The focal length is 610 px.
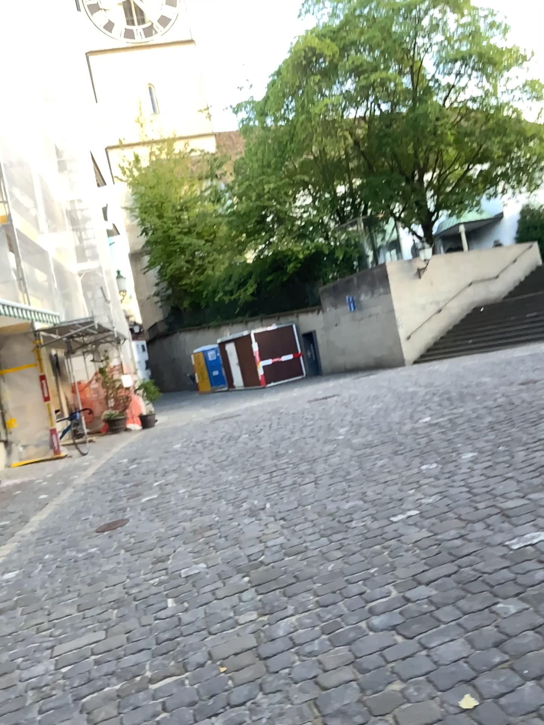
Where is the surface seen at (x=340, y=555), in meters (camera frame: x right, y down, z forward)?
(0.40, 1.15, 3.49)

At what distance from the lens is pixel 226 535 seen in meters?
4.38

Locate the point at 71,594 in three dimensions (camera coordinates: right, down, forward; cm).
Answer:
(-129, 156, 394)

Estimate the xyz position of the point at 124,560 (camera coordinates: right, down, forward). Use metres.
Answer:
(-1.04, 1.48, 4.35)

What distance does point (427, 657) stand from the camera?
227 centimetres

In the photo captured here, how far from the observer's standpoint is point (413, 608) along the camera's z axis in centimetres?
265

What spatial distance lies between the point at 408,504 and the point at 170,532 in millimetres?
1908

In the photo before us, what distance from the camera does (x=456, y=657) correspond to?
87.7 inches

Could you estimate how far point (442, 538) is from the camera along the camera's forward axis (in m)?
3.34

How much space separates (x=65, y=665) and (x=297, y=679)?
4.32 feet

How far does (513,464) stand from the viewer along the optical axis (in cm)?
426

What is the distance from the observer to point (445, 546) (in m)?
3.21

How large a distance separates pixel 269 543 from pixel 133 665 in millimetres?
1337

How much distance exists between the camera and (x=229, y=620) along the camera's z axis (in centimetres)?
301

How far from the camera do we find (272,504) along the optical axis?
486cm
